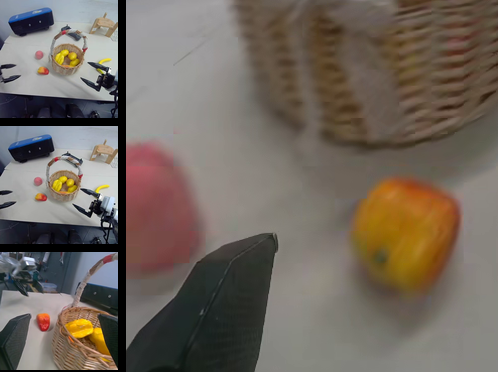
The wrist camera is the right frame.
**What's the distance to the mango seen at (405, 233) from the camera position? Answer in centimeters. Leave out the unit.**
17.5

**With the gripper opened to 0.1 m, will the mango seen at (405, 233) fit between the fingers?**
yes

